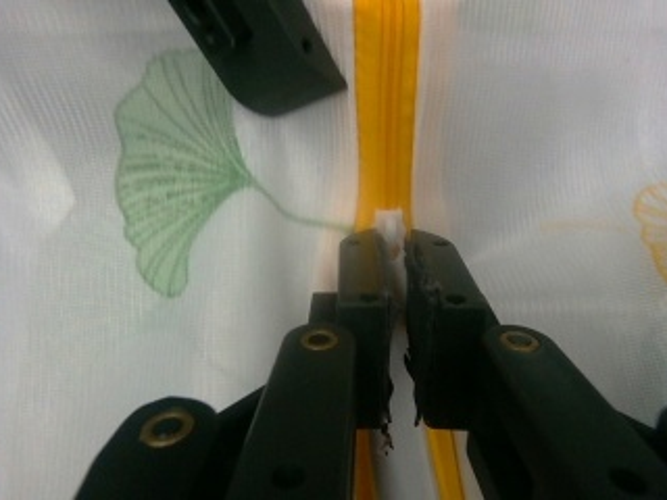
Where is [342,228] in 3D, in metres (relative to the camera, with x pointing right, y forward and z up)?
(0.002, 0.100, 0.005)

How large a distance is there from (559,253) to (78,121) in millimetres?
109

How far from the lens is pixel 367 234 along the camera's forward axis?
0.312 ft

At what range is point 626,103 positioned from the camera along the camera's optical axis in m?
0.102

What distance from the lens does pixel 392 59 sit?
9.0cm

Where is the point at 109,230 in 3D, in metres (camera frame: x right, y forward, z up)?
(-0.048, 0.098, 0.004)

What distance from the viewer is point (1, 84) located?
95mm

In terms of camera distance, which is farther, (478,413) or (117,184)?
(117,184)

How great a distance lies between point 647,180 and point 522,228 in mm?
32

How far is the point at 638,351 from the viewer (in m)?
0.099

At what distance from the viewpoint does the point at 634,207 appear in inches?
4.02

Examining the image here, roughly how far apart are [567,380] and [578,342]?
49 mm

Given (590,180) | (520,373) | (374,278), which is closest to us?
(520,373)

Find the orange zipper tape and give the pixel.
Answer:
[386, 103]

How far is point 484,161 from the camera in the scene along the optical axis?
0.330ft

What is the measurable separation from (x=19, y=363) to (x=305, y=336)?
0.082 meters

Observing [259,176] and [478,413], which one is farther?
[259,176]

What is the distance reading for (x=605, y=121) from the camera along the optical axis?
102 millimetres
